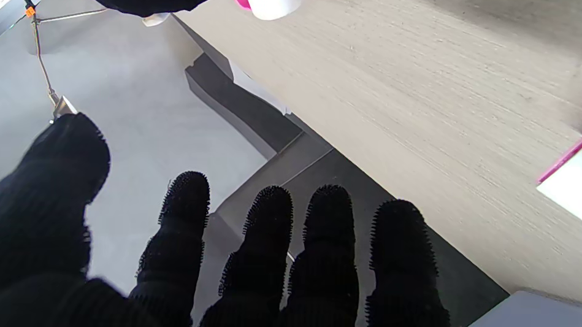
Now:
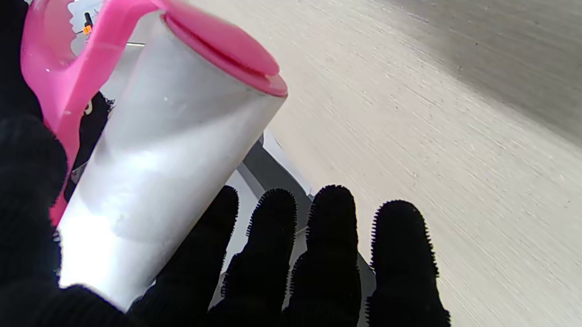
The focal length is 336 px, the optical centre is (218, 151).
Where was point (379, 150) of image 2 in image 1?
[319, 36]
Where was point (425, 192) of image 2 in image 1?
[364, 60]
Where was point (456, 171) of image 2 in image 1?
[379, 27]
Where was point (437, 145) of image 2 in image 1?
[358, 7]
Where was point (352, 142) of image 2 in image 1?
[297, 39]
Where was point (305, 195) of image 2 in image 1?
[281, 116]
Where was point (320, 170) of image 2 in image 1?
[283, 82]
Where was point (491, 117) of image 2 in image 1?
out of view
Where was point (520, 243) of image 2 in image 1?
[443, 73]
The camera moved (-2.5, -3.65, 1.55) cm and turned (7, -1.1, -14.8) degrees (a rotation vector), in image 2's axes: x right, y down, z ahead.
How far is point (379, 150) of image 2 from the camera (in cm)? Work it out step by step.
Match in image 1: (319, 36)
Lens distortion: small
With the camera's turn undone = (319, 36) rotated by (-7, 1.1, 14.8) degrees = (343, 109)
Parallax in y = 109 - 150 = -41 px
Pixels from centre = 109 - 151 = -42 px
Depth = (focal length · move down - pixels from centre · move ahead) / parallax = (336 · (-3.65) - (-42) · 1.55) / (-41) = (-1226.4 - (-65.1)) / (-41) = -1161.3 / (-41) = 28.3 cm
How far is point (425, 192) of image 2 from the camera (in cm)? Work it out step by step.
Match in image 1: (364, 60)
Lens distortion: small
With the camera's turn undone = (364, 60) rotated by (-7, 1.1, 14.8) degrees = (382, 142)
Parallax in y = 142 - 192 = -50 px
Pixels from centre = 142 - 151 = -9 px
Depth = (focal length · move down - pixels from centre · move ahead) / parallax = (336 · (-3.65) - (-9) · 1.55) / (-50) = (-1226.4 - (-13.95)) / (-50) = -1212.45 / (-50) = 24.2 cm
